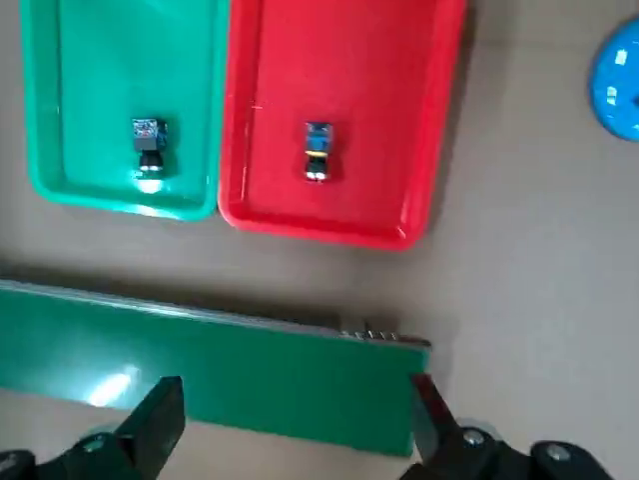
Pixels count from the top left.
**Question:** Compute the distance between the fingertips and the red tray at (357, 65). In cm, please.
**Answer:** 41.8 centimeters

